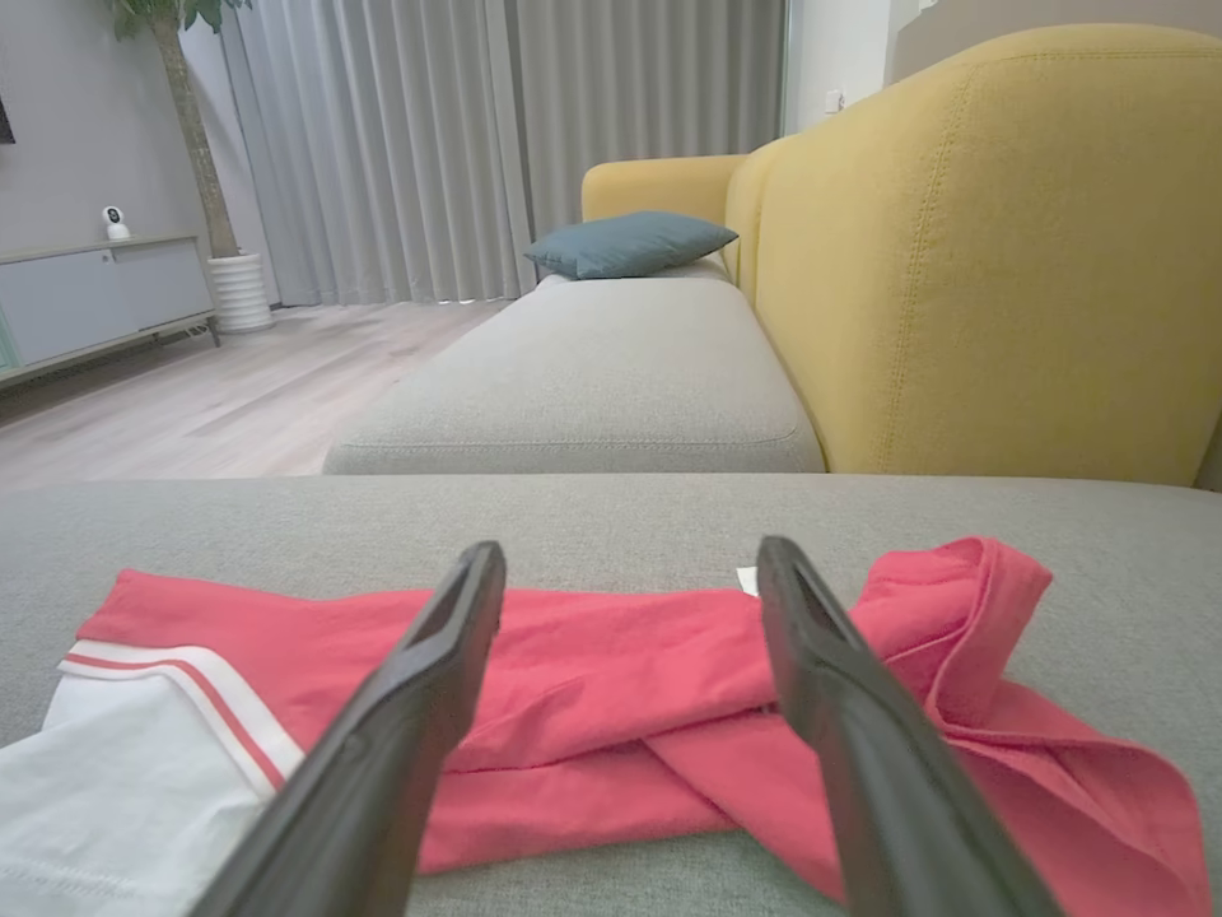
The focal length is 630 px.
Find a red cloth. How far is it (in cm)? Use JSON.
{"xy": [629, 746], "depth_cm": 21.6}
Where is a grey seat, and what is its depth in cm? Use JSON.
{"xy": [618, 377], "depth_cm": 73.2}
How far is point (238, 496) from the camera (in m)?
0.468
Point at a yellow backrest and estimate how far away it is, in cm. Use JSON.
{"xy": [1020, 220], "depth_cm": 46.4}
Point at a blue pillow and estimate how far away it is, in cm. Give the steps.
Position in the image: (640, 243)
Edges: (538, 264), (724, 227)
Apparent size = √((724 − 538)² + (264 − 227)²) = 190 px
Physical size ≈ 53.4 cm
Distance from the camera = focal length × physical size / apparent size = 630 × 53.4 / 190 = 177.1 cm
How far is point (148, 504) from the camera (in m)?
0.466
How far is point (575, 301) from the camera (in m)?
1.261
